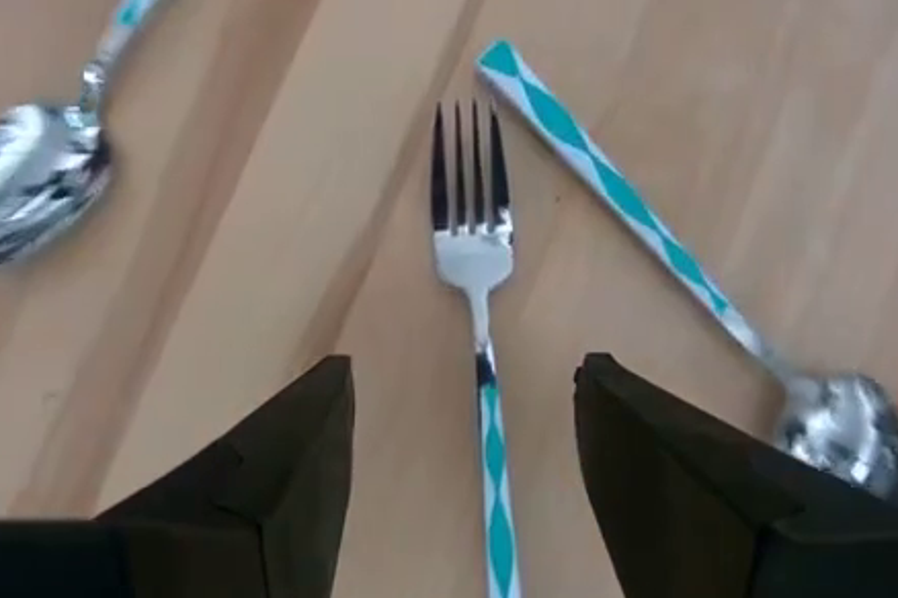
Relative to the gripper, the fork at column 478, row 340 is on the right.
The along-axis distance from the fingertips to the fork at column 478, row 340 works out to 0.08 m.
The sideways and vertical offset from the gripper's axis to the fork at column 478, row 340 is 0.01 m right and 0.03 m down.
